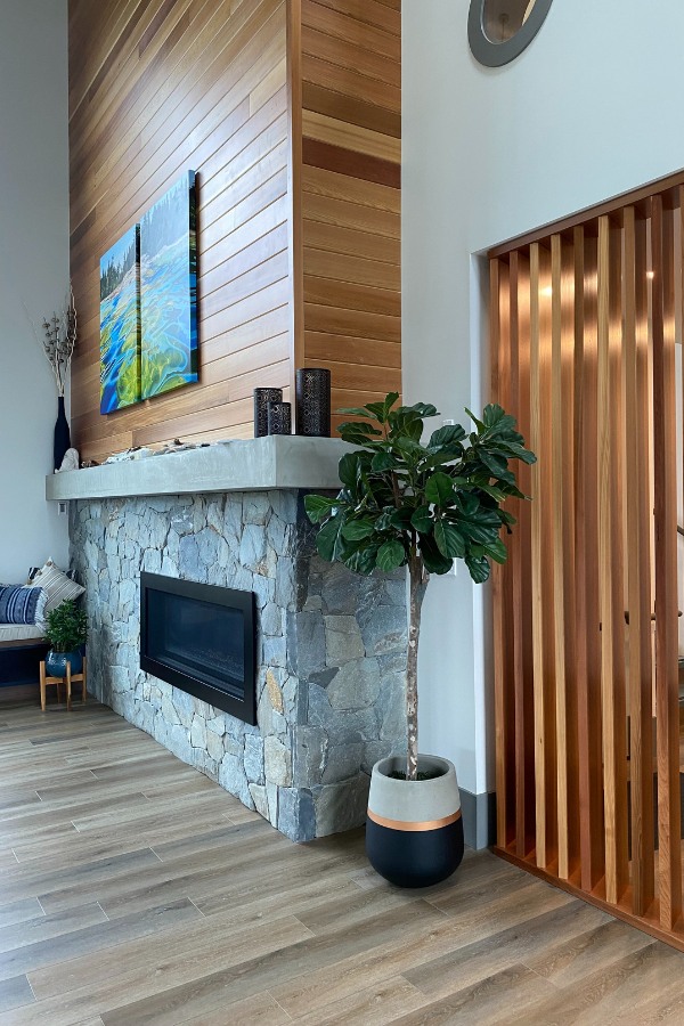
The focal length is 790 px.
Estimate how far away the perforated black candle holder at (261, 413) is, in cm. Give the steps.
Endpoints: (265, 387), (265, 436)
Physical size ≈ 17.6 cm
Apparent size = 436 − 387 = 49 px
Distance from the camera = focal length × physical size / apparent size = 790 × 17.6 / 49 = 283.8 cm
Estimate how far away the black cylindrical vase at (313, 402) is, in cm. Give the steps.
Endpoints: (313, 367), (313, 437)
Physical size ≈ 25.0 cm
Apparent size = 437 − 367 = 70 px
Distance from the camera = focal length × physical size / apparent size = 790 × 25.0 / 70 = 282.1 cm
